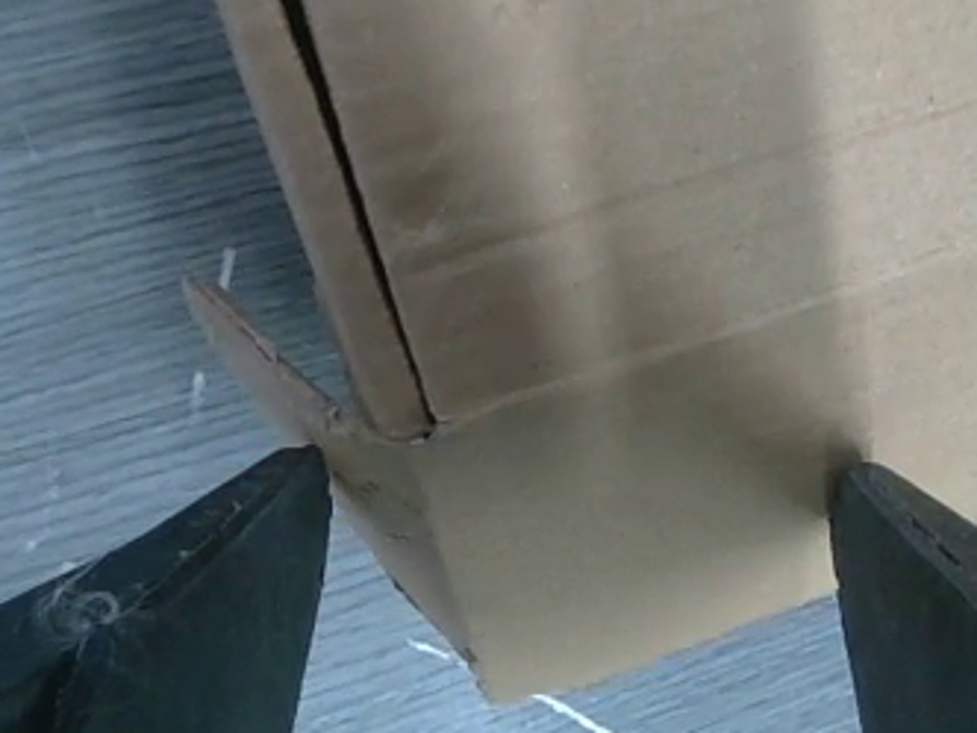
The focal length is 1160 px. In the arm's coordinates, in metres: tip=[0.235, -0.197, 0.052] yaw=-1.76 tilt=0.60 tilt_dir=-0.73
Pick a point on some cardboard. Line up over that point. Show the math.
Cardboard: at (949, 51)
Where the gripper would land: (569, 467)
Gap right in the image ≈ 0.035 m
Gap up in the image ≈ 0.055 m
Image right, in the arm's axes = (cos(yaw), sin(yaw)) = (cos(-1.76), sin(-1.76)) = (-0.188, -0.982)
Image up, in the arm's axes = (-sin(yaw), cos(yaw)) = (0.982, -0.188)
Move = gap right * image right + gap up * image up = 0.035 * (-0.188, -0.982) + 0.055 * (0.982, -0.188) = (0.047, -0.045) m
New position = tip + move = (0.235, -0.197) + (0.047, -0.045) = (0.282, -0.242) m
Distance to move = sqrt(0.047^2 + (-0.045)^2) = 0.065 m
Lined up already (within 0.02 m)? 0.065 >= 0.02, so no
